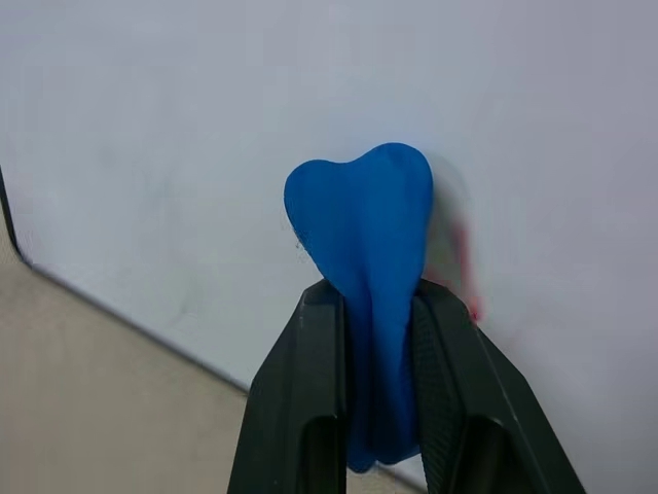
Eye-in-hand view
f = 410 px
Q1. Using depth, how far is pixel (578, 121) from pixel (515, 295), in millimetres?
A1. Looks like 45 millimetres.

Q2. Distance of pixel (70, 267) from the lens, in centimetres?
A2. About 18.1 centimetres from the camera.

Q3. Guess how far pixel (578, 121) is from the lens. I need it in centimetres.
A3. I'd say 8.5 centimetres.

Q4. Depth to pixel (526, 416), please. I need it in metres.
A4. Around 0.061 metres.

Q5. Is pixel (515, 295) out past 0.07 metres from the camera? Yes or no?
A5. Yes.

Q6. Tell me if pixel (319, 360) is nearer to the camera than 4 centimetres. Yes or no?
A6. No.

